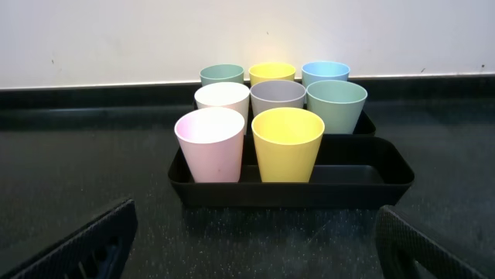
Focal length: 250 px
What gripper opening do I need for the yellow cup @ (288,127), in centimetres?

Approximately 6.1cm

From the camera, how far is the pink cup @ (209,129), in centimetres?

Approximately 28.5cm

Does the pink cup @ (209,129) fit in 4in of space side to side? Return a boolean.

True

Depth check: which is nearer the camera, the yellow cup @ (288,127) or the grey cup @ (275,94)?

The yellow cup

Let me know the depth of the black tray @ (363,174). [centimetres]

Approximately 31.3cm

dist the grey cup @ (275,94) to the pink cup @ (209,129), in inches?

Approximately 4.9in

